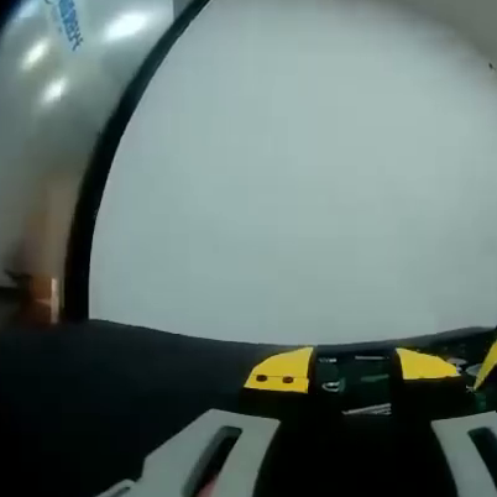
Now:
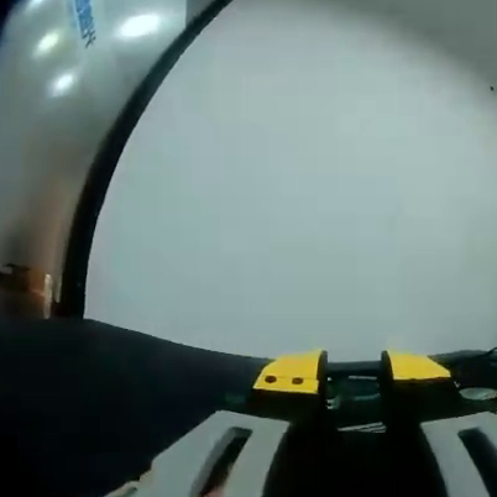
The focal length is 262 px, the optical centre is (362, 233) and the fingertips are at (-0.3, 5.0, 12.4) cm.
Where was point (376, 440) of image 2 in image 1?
[384, 426]
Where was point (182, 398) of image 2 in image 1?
[179, 393]
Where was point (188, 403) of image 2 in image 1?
[186, 396]
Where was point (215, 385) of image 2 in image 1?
[212, 376]
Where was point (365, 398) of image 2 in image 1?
[372, 379]
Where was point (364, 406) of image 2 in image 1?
[370, 387]
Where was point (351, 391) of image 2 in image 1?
[357, 372]
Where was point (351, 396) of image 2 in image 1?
[357, 377]
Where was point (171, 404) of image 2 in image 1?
[166, 395]
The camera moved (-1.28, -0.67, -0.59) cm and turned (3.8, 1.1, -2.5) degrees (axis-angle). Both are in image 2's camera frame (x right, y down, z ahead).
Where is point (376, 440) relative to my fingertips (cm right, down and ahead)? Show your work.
In image 1: (384, 426)
Lens distortion: too large to triangulate
Depth ~ 15.7 cm
Right of the camera ~ 1.1 cm
Down from the camera ~ 16.2 cm
Offset = (right, down, depth) - fingertips = (1.1, 16.2, 15.7) - (-0.3, 5.0, 12.4) = (1.4, 11.2, 3.3) cm
Between the fingers? no
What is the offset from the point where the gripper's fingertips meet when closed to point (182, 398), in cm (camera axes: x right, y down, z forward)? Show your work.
In image 1: (179, 393)
Lens distortion: too large to triangulate
Depth ~ 17.0 cm
Right of the camera ~ -17.5 cm
Down from the camera ~ 16.0 cm
Offset = (right, down, depth) - fingertips = (-17.5, 16.0, 17.0) - (-0.3, 5.0, 12.4) = (-17.2, 11.0, 4.6) cm
Between the fingers? no
